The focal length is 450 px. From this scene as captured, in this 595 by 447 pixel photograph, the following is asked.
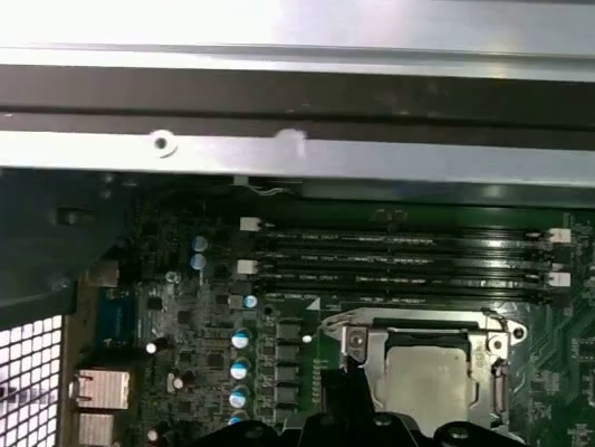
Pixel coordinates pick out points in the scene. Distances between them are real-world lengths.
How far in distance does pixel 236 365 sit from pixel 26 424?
86mm

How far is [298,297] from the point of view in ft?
0.739

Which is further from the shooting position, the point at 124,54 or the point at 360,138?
the point at 124,54

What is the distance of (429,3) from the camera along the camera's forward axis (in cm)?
24.9

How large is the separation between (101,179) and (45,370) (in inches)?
3.35

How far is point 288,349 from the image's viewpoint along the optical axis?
21.8 cm

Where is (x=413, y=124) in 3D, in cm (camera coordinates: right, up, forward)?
(2.0, 1.7, 7.6)

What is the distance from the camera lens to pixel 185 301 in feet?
0.752

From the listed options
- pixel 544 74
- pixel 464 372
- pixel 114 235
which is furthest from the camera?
pixel 544 74

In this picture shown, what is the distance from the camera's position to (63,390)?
19.5 centimetres

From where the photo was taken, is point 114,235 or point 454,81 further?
point 114,235

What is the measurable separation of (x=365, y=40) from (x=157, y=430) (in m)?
0.234

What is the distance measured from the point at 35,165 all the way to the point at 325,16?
213mm

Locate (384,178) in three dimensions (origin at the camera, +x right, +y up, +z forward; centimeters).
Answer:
(1.5, 0.8, 7.7)

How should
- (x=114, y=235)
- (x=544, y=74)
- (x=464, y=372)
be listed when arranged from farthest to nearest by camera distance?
(x=544, y=74)
(x=464, y=372)
(x=114, y=235)

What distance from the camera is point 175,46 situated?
258 mm

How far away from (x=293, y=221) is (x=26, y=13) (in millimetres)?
203

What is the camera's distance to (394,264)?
0.221 metres

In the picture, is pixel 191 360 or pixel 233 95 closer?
pixel 233 95

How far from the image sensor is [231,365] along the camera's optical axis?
22.5 centimetres

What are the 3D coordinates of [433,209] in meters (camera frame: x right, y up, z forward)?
(0.069, 0.007, 0.221)

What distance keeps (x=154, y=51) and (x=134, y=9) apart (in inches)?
1.07

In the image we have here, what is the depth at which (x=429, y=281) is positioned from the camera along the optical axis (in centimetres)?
21.9
